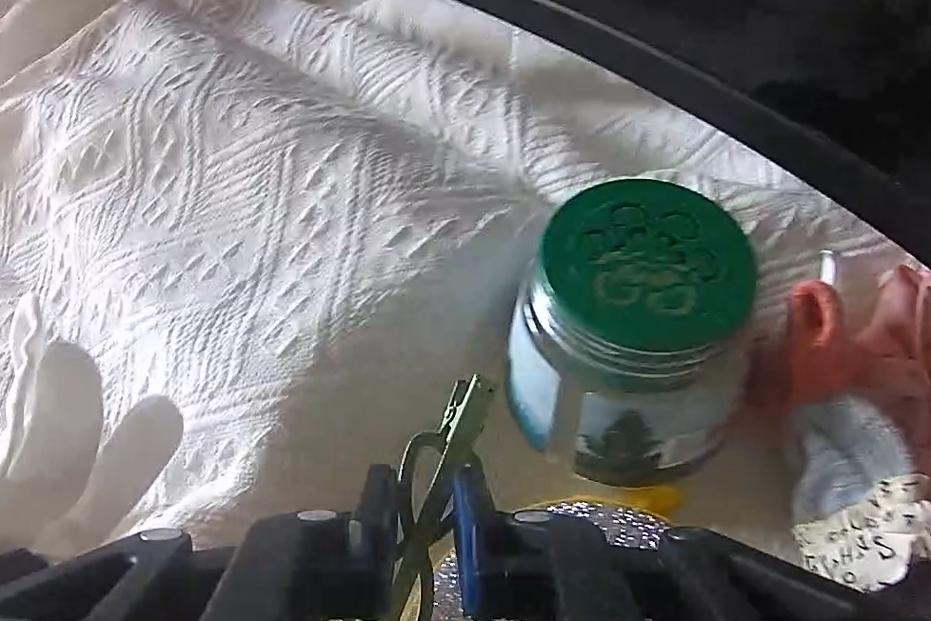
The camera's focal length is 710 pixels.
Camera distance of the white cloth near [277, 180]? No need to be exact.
28 cm

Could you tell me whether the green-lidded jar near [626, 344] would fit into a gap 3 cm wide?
No

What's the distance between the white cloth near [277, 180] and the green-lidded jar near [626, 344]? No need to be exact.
16 cm

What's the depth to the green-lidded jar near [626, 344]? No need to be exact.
18 cm

